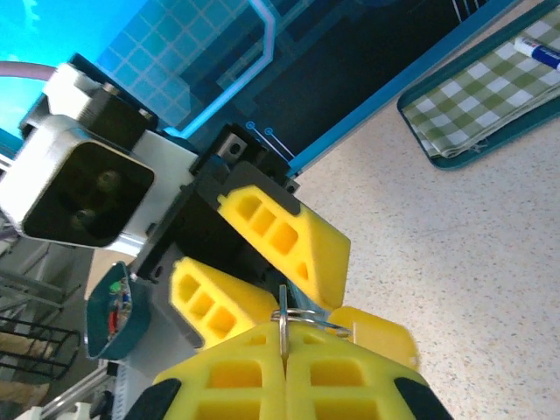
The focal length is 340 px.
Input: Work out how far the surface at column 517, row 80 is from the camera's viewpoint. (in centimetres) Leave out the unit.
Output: 51.2
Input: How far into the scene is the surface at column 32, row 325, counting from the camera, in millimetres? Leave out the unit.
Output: 2878
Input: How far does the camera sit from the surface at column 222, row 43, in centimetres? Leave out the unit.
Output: 60.1
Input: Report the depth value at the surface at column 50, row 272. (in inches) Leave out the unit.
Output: 153.3
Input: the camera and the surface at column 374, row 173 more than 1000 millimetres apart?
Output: Nope.
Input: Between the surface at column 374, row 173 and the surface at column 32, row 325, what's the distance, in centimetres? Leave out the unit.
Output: 337.4
